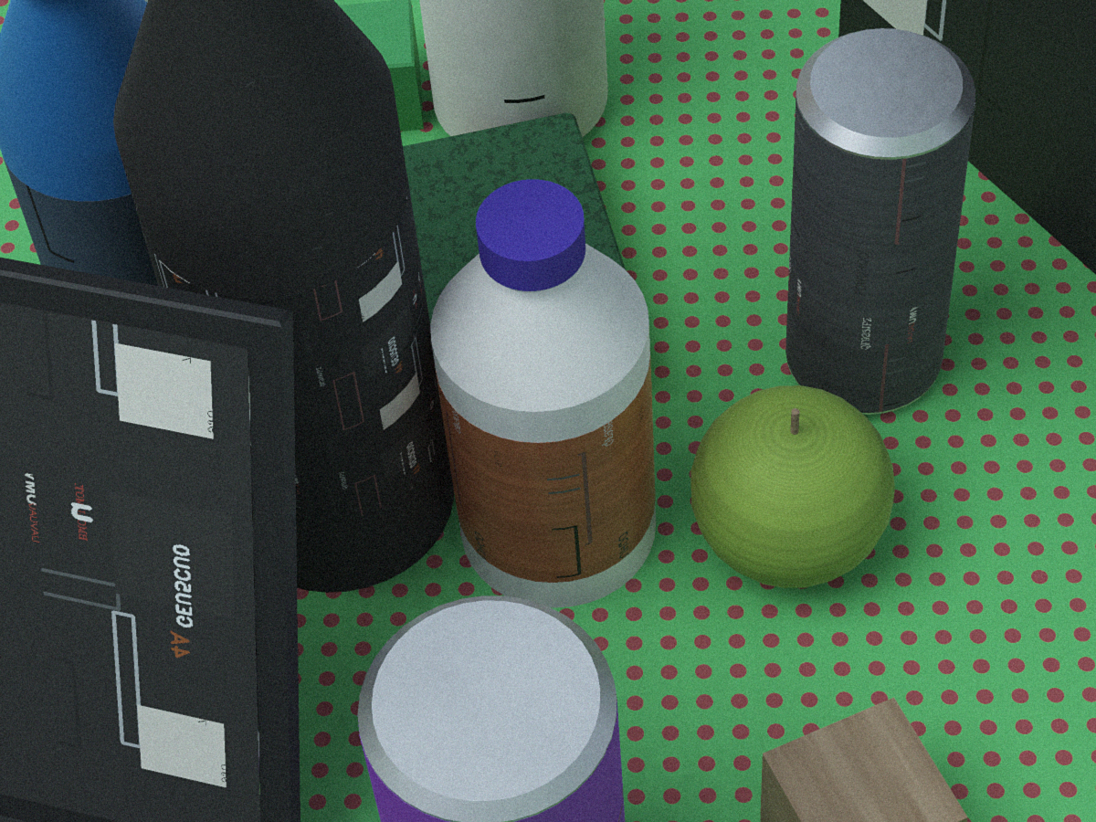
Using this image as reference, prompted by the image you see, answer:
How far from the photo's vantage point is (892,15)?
0.85 metres

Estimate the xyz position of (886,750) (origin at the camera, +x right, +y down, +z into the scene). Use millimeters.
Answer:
(96, 96, 671)

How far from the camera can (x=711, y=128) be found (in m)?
0.88

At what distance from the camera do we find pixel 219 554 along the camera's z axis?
63.1 cm

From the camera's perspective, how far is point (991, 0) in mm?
793

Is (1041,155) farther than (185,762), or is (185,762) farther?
(1041,155)

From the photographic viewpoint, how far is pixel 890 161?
689mm

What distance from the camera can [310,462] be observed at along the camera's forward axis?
705 millimetres

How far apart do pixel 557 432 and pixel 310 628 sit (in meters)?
0.13

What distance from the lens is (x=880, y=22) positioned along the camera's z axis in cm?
86.1

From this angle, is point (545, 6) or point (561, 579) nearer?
point (561, 579)

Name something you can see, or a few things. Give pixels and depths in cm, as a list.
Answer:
- bottle [546,403]: 67.0 cm

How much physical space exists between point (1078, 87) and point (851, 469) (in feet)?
0.53

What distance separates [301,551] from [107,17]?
0.581ft

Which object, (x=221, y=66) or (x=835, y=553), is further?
(x=835, y=553)

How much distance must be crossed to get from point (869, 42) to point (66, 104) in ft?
0.78

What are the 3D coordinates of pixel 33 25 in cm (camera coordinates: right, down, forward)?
(-14.8, -11.1, 67.8)

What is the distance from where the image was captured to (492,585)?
759 millimetres
